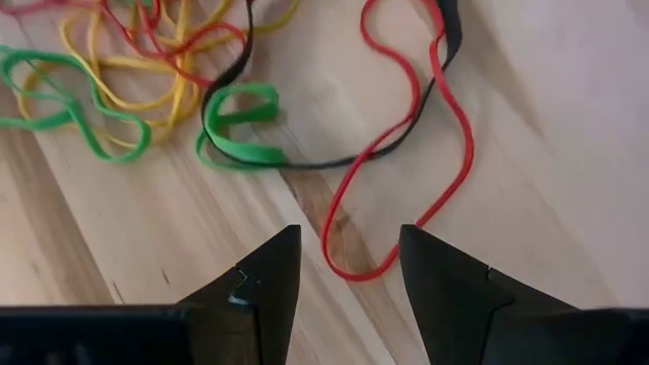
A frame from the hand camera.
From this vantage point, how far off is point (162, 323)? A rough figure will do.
34 mm.
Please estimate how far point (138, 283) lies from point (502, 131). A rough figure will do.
168 mm.
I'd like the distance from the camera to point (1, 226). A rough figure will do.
144 mm.
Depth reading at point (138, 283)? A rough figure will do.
137 mm.
